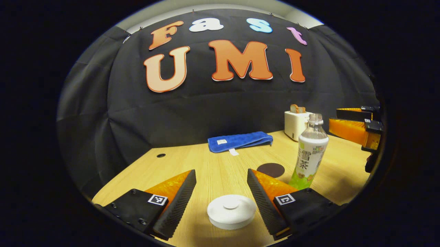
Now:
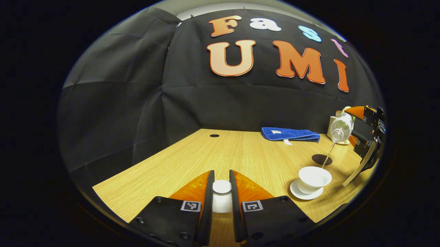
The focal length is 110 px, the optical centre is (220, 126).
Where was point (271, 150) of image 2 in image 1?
[211, 165]
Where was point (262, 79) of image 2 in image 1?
[199, 88]
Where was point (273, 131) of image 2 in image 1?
[218, 142]
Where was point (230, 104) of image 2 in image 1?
[170, 120]
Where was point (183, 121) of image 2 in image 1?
[133, 144]
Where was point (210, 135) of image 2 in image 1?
[157, 155]
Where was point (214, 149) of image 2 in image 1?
[155, 172]
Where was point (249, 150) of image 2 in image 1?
[187, 169]
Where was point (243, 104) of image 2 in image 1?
[182, 118]
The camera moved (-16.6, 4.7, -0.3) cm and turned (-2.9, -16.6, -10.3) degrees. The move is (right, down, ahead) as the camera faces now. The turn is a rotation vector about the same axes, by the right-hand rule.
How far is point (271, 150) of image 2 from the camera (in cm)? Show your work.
In image 1: (211, 165)
Lens distortion: too large to triangulate
Estimated depth ≈ 43.8 cm
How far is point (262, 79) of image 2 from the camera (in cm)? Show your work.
In image 1: (199, 88)
Lens distortion: too large to triangulate
Estimated depth ≈ 57.4 cm
